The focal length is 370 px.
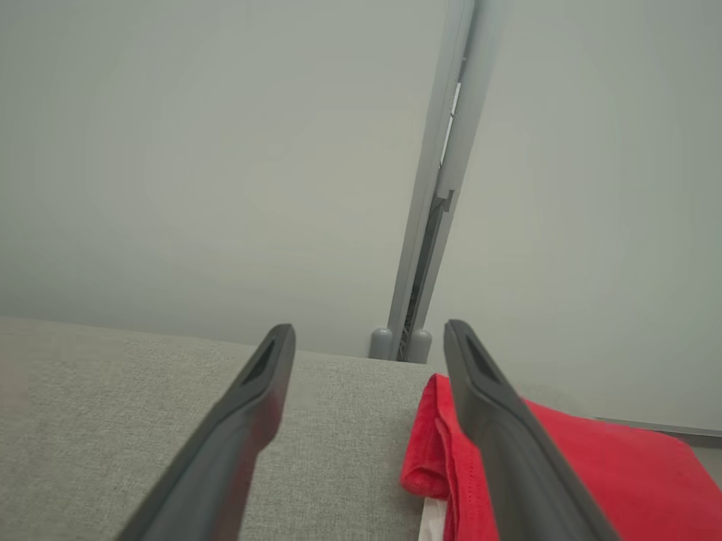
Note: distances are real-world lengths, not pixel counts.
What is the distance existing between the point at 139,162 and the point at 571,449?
2.127 feet

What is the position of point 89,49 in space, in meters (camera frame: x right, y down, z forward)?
(-0.367, -0.300, 0.517)

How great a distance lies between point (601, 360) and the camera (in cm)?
71.3

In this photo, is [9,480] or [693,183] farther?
[693,183]

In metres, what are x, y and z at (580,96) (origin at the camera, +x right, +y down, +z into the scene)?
(0.308, -0.244, 0.532)

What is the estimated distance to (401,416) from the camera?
0.312 metres

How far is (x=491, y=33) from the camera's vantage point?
509 mm

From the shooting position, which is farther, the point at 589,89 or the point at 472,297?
the point at 472,297

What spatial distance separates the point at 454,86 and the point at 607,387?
26.03 inches

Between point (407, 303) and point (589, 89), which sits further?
point (407, 303)

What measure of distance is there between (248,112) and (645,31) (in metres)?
0.548

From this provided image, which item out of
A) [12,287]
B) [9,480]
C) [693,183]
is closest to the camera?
[9,480]

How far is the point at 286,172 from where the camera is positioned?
580mm

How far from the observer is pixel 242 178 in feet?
1.916

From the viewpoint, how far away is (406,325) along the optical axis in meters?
0.702

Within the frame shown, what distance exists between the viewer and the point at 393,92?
538 mm

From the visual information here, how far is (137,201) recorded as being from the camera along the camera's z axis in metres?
0.599

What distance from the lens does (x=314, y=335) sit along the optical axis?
69.5cm

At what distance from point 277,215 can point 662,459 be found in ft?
1.794

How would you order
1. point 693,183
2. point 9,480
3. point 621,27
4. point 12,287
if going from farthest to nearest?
point 12,287 > point 693,183 > point 621,27 > point 9,480

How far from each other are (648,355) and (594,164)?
0.415 metres

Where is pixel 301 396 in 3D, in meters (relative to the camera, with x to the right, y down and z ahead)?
(-0.052, 0.111, 0.318)

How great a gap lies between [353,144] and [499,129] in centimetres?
21.3
